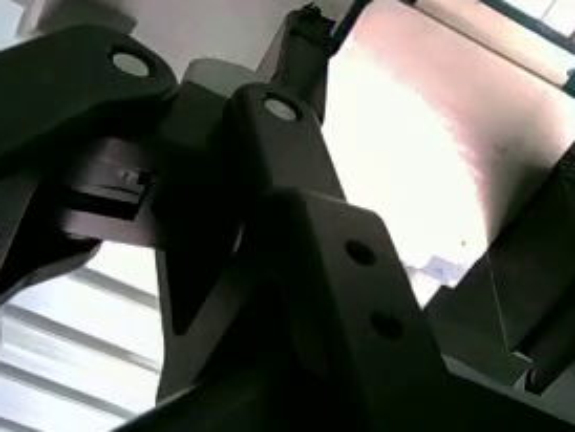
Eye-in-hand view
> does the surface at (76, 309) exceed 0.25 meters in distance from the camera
yes
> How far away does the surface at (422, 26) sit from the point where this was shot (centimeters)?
I'd estimate 13.6 centimeters.
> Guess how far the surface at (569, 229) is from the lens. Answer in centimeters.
The depth is 13.4 centimeters.
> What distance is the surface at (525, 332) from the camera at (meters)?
The depth is 0.133 meters.
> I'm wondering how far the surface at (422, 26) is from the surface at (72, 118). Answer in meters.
Around 0.065 meters, point to point.
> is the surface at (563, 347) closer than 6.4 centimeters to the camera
no
